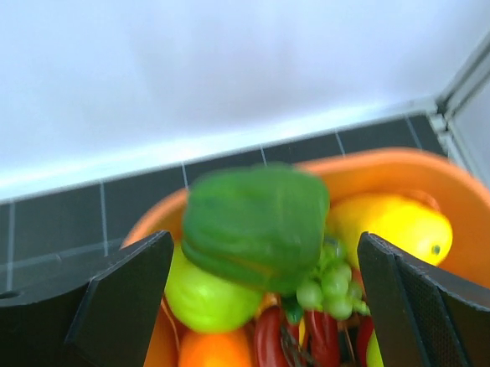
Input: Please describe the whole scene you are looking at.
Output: Your two dark gripper fingers reach in from the sides over an orange bowl filled with colourful fruit and vegetable shapes. A blocky green item is nearest the top of the pile, with yellow, red, orange and light green pieces around it. The bowl sits on a dark surface with pale lines, in front of a plain whitish wall.
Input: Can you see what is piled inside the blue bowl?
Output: The bowl is orange, not blue.
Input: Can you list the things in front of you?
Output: Orange bowl, fruit and vegetable shapes, dark tiled surface, white wall.
Input: What's the along-axis gap between the gripper tips and the green bell pepper at (x=255, y=221), in centimeters? Round it. Just the number.
Output: 3
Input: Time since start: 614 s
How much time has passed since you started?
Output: 614 seconds have passed since I started.
